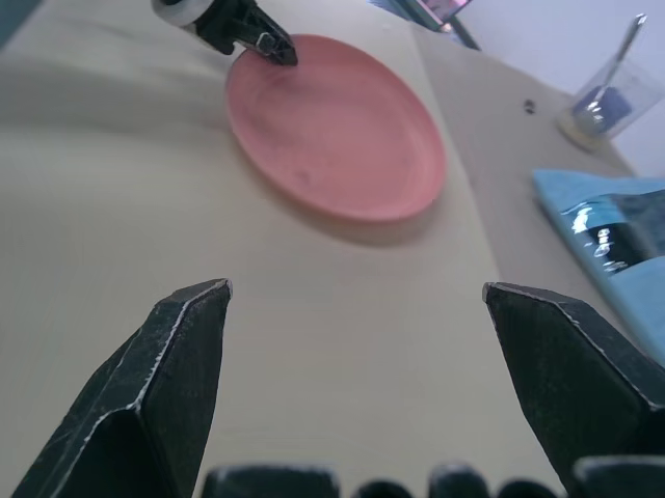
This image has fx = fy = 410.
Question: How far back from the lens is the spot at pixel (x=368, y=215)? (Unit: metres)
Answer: Around 0.308 m.

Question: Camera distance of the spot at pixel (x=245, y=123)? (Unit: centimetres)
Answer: Around 30.7 cm.

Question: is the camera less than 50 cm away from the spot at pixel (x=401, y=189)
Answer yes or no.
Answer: Yes.

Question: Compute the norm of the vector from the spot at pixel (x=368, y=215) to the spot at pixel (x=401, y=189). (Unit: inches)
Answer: Around 2.5 in.

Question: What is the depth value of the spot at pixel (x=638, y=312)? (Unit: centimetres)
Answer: Around 35.9 cm.

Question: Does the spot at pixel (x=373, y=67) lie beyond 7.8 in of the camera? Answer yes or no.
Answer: Yes.

